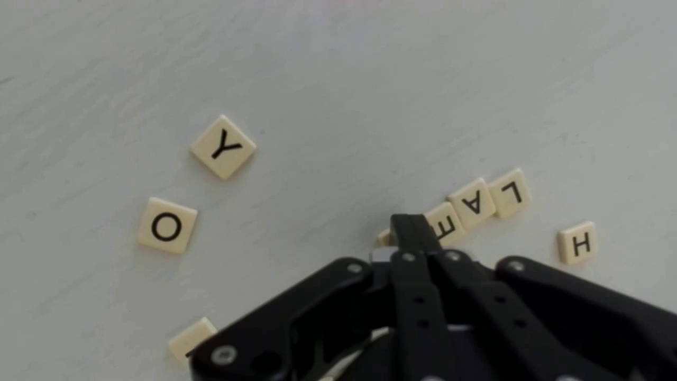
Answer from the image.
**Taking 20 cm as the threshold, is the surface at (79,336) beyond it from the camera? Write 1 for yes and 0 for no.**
0

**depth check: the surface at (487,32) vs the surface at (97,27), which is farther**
the surface at (487,32)

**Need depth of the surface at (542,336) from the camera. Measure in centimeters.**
8.3 cm

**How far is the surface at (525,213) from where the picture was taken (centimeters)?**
19.3 cm

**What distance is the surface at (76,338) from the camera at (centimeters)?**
15.6 cm

